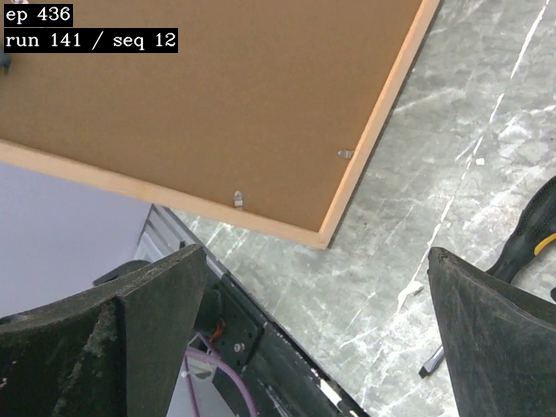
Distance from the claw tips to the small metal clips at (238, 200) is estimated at 0.221 m.
